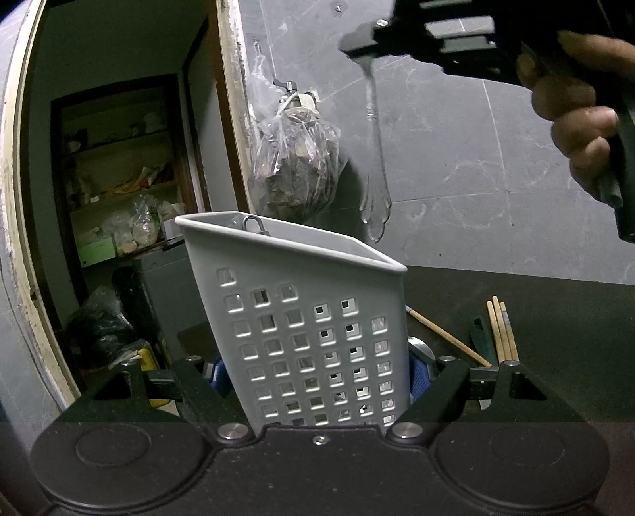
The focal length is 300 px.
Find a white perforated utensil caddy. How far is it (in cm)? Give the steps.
Position in the image: (305, 309)
Opposite edges: (210, 324), (405, 318)
Apparent size = √((405 − 210)² + (324 − 318)²) = 195 px
Real size ≈ 7.0 cm
Distance = focal length × real size ÷ apparent size = 300 × 7.0 ÷ 195 = 10.8 cm
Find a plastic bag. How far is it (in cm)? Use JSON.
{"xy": [298, 165], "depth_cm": 56.4}
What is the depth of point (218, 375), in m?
0.105
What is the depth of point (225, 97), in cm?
79.5
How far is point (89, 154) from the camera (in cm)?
140.5
